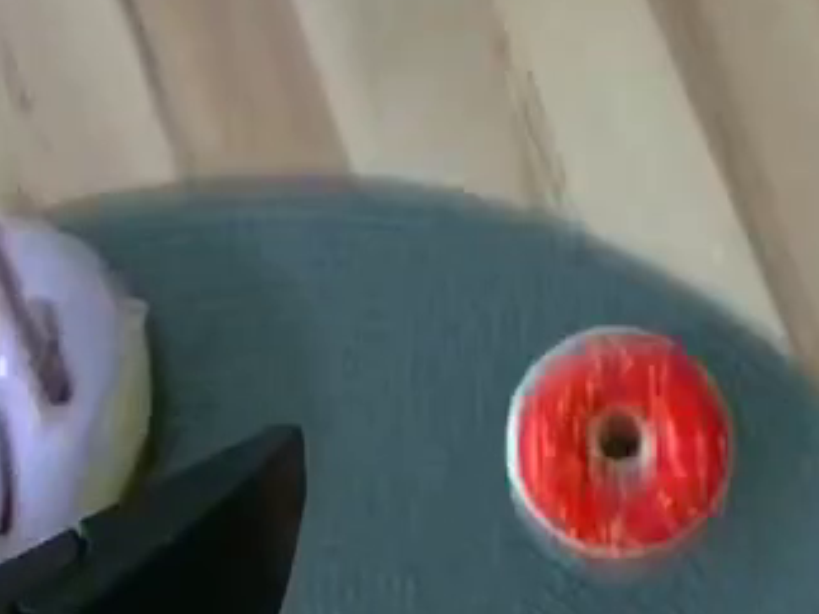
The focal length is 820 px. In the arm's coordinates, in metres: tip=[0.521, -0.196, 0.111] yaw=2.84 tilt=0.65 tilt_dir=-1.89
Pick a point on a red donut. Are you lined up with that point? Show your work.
Red donut: at (619, 424)
Spot straight below the gripper: (557, 514)
Gap right in the picture ~ 0.013 m
Gap up in the picture ~ 0.019 m
Picture right, in the arm's axes = (cos(yaw), sin(yaw)) = (cos(2.84), sin(2.84)) = (-0.955, 0.297)
Picture up, in the arm's axes = (-sin(yaw), cos(yaw)) = (-0.297, -0.955)
Move = gap right * picture right + gap up * picture up = 0.013 * (-0.955, 0.297) + 0.019 * (-0.297, -0.955) = (-0.018, -0.014) m
Target = tip + move = (0.521, -0.196) + (-0.018, -0.014) = (0.503, -0.210) m
Distance to move = sqrt((-0.018)**2 + (-0.014)**2) = 0.023 m
Lined up (within 0.02 m)? 0.023 >= 0.02, so no
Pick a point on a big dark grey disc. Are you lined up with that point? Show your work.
Big dark grey disc: at (361, 308)
Spot straight below the gripper: (557, 514)
Gap right in the picture ~ -0.047 m
Gap up in the picture ~ 0.052 m
Picture right, in the arm's axes = (cos(yaw), sin(yaw)) = (cos(2.84), sin(2.84)) = (-0.955, 0.297)
Picture up, in the arm's axes = (-sin(yaw), cos(yaw)) = (-0.297, -0.955)
Move = gap right * picture right + gap up * picture up = -0.047 * (-0.955, 0.297) + 0.052 * (-0.297, -0.955) = (0.029, -0.064) m
Target = tip + move = (0.521, -0.196) + (0.029, -0.064) = (0.550, -0.260) m
Distance to move = sqrt(0.029**2 + (-0.064)**2) = 0.070 m
Lined up (within 0.02 m)? 0.070 >= 0.02, so no
